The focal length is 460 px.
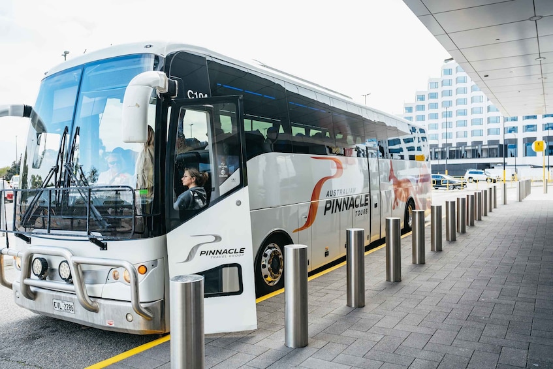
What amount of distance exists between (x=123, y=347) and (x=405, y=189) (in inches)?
384

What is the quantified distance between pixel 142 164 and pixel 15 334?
8.76 ft

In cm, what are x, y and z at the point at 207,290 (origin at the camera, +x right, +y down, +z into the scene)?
(-76, 117, 502)

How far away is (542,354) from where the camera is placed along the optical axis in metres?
4.34

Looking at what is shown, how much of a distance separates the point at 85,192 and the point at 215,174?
4.60ft

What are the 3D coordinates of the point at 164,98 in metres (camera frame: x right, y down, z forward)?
(-1.20, -0.92, 4.90)

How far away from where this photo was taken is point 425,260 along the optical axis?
8812 mm

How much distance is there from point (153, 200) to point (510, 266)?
264 inches

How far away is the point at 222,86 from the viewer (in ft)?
19.3

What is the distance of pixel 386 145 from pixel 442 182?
1518 inches

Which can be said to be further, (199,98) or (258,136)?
(258,136)

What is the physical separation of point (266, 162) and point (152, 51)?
7.81 feet

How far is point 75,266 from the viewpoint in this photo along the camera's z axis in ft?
15.4

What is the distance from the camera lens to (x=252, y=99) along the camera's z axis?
6555mm

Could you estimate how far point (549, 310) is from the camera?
225 inches

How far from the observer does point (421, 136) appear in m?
15.1

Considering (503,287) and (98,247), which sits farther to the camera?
(503,287)

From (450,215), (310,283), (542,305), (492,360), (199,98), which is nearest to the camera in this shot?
(492,360)

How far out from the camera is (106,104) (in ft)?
16.4

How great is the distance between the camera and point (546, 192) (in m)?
31.2

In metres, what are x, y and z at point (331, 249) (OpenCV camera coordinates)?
(1.03, 1.21, 8.58)

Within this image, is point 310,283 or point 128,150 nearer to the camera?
point 128,150

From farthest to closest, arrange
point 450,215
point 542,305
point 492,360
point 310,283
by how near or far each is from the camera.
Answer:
point 450,215, point 310,283, point 542,305, point 492,360
